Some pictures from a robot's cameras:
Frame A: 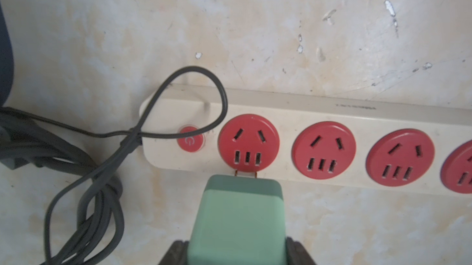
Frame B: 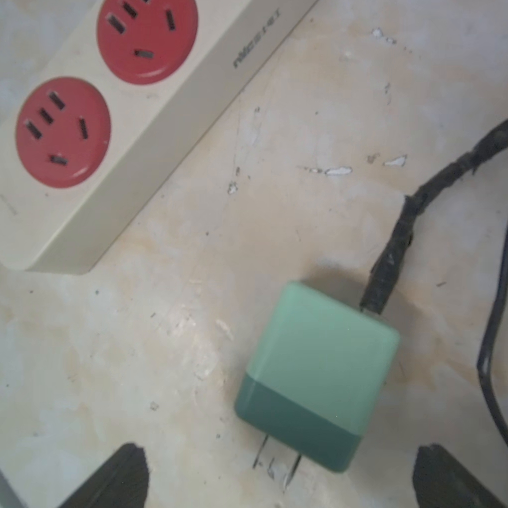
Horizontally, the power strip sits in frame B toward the left.
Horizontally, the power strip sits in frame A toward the right.
